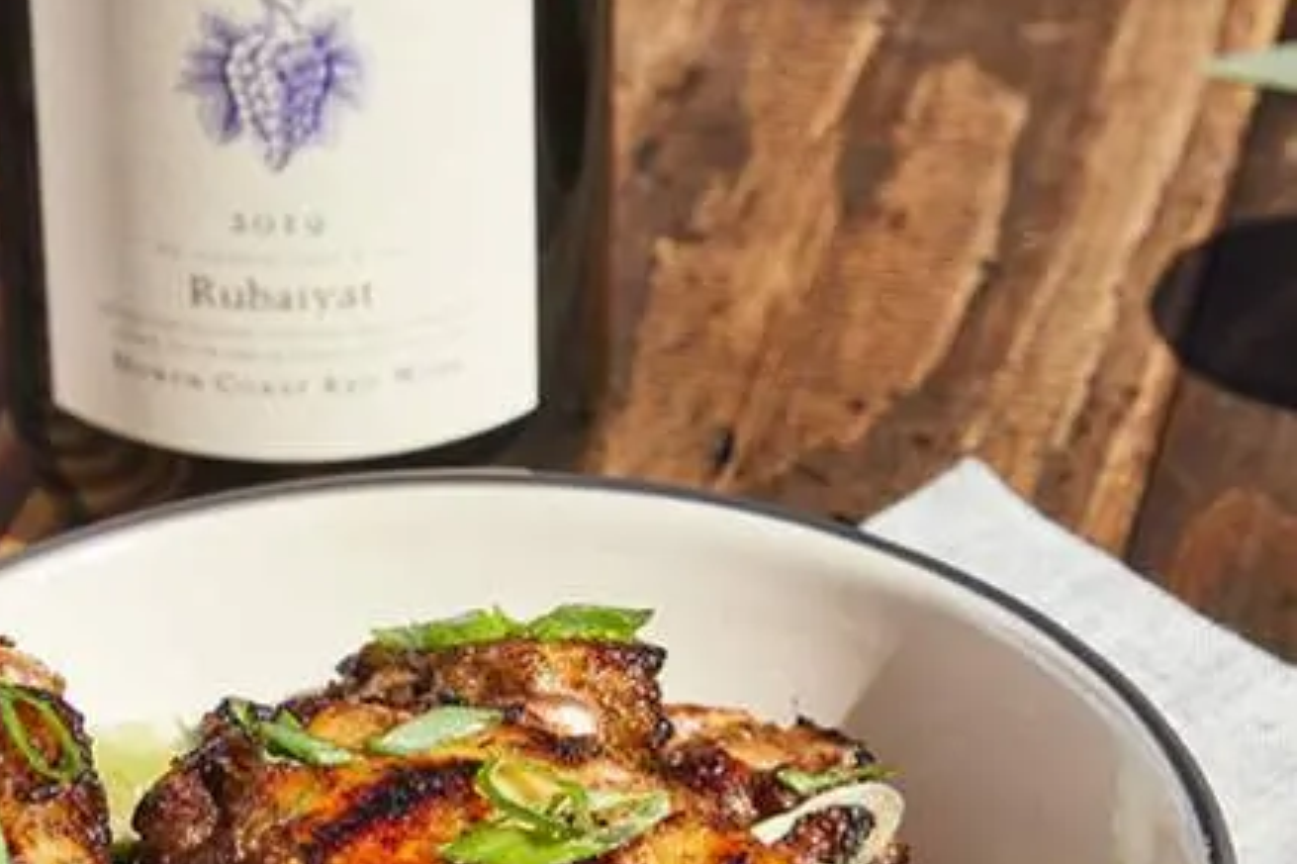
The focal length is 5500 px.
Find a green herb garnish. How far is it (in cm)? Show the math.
Position in the image: (514, 627)
Opposite edges: (375, 636), (651, 616)
Size in the image = √((651 - 375)² + (636 - 616)²) = 277 px
Actual size ≈ 3.2 cm
Distance = focal length · actual size / size in the image = 5500 · 3.2 / 277 = 63.5 cm
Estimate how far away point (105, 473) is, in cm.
78.5
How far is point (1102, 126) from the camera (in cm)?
90.3
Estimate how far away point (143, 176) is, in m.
0.740
